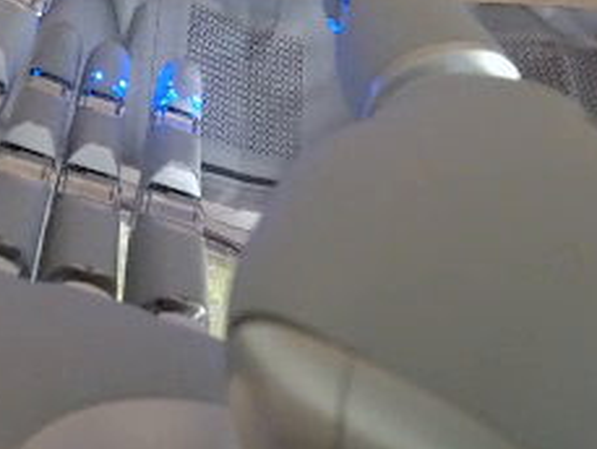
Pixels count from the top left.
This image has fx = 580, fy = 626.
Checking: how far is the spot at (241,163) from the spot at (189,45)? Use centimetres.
About 10.4 cm apart.
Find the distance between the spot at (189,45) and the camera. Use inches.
Close to 19.1 in.
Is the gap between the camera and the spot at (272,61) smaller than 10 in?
no
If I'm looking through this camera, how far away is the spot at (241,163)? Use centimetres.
The camera is 49.5 cm from the spot at (241,163).
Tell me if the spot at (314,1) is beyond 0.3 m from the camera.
yes
